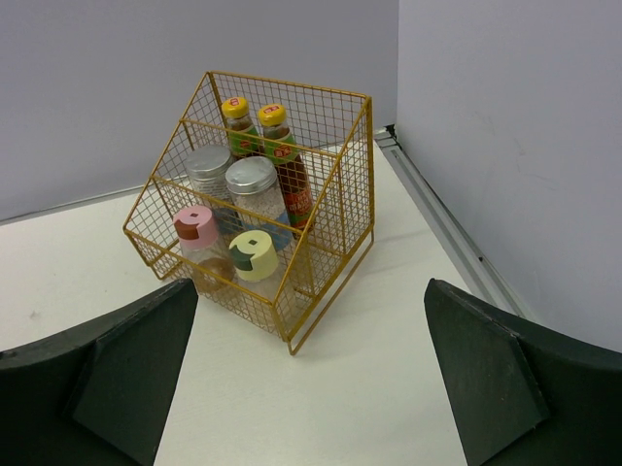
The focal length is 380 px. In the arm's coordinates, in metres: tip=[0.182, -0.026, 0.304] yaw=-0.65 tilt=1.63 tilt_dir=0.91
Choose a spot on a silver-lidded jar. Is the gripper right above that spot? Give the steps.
Silver-lidded jar: at (208, 162)
Going straight down, the gripper lands: below the picture
Error right in the picture ≈ -0.141 m
Error up in the picture ≈ 0.288 m
Picture right, in the arm's axes = (cos(yaw), sin(yaw)) = (cos(-0.65), sin(-0.65)) = (0.796, -0.605)
Picture up, in the arm's axes = (-sin(yaw), cos(yaw)) = (0.605, 0.796)
Move = error right · picture right + error up · picture up = -0.141 · (0.796, -0.605) + 0.288 · (0.605, 0.796) = (0.062, 0.315) m
New position = tip + move = (0.182, -0.026) + (0.062, 0.315) = (0.244, 0.289) m
Distance to move = √(0.062² + 0.315²) = 0.321 m
Lined up (within 0.02 m)? 0.321 ≥ 0.02, so no
